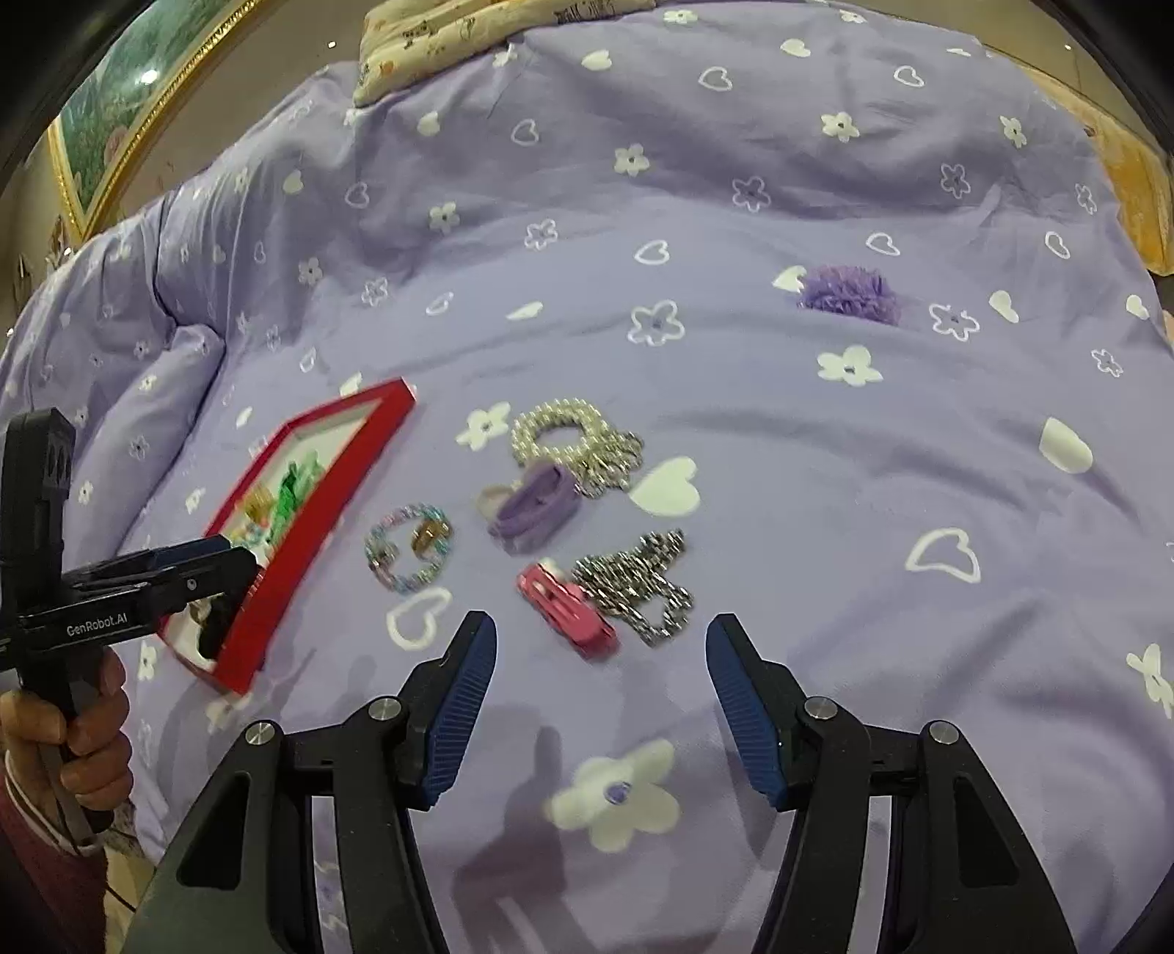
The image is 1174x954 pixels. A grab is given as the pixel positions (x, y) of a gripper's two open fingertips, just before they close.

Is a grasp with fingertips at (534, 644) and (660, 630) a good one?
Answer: No

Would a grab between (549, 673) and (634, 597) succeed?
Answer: Yes

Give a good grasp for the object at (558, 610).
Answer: [[530, 676], [627, 572]]

